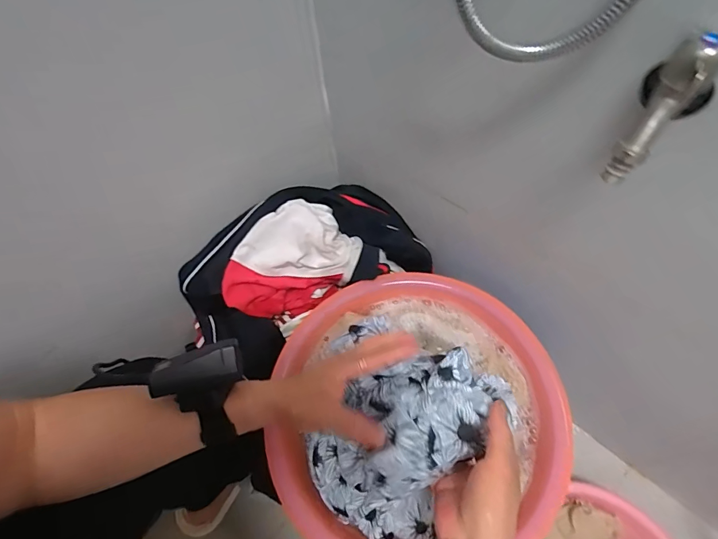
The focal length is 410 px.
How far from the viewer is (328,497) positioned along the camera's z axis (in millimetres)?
455

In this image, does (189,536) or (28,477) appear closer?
(28,477)

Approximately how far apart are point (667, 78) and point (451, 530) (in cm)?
35.0

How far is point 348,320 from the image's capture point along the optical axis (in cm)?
56.6

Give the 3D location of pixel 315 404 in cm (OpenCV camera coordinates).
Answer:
(-3.7, 11.5, 35.2)

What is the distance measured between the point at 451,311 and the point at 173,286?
403 millimetres

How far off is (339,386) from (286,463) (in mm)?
191

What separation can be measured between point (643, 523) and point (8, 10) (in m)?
0.935

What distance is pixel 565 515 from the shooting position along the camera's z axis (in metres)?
0.616

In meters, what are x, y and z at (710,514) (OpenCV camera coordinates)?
(0.528, 0.367, 0.620)

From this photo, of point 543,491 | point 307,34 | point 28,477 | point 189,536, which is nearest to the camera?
point 28,477

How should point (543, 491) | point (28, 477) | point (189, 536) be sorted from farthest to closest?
point (189, 536)
point (543, 491)
point (28, 477)

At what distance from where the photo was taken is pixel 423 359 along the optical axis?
1.482ft

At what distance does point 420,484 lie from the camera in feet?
1.184

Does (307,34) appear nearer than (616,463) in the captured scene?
Yes

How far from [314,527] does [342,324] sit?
234 mm

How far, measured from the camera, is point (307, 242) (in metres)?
0.542

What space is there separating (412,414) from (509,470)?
8.9 cm

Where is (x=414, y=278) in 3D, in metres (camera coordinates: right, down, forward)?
(0.077, 0.012, 0.566)

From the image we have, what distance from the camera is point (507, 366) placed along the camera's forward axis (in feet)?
1.748

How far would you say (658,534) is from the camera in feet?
1.933

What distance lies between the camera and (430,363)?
1.470 feet

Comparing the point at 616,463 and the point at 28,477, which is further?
the point at 616,463
